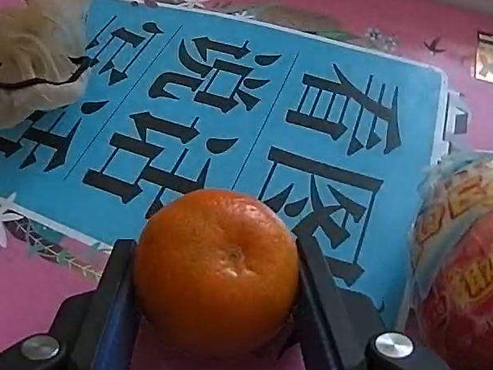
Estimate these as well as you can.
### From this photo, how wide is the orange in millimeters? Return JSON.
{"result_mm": 34}

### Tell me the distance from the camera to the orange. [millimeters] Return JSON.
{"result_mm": 95}

